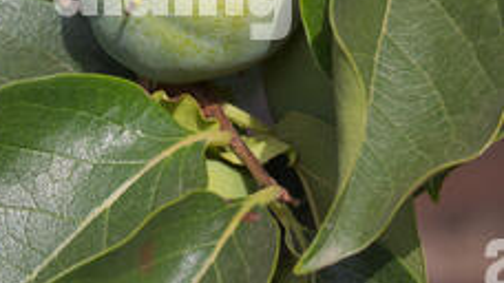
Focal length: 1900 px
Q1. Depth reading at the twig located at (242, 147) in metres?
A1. I'd say 0.510 meters.

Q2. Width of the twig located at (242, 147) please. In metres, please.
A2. The twig located at (242, 147): about 0.003 meters.

